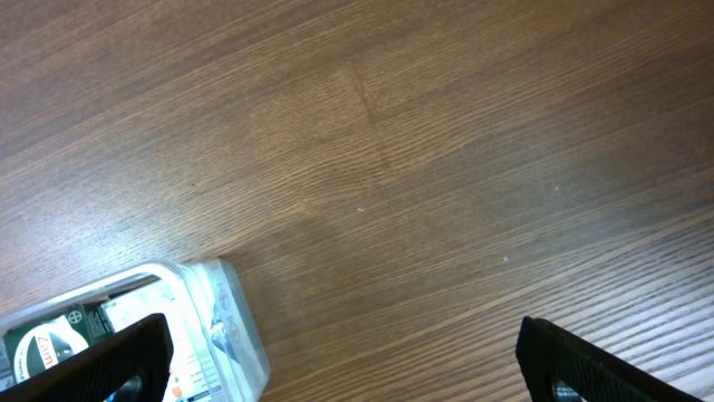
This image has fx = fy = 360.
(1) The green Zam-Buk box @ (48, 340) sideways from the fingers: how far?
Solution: Left: 20.6 cm.
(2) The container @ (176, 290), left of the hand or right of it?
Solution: Left.
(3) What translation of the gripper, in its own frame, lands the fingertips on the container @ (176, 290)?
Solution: Left: 10.0 cm, down: 6.0 cm, forward: 9.1 cm.
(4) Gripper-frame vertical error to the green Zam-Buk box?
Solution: Down: 11.5 cm.
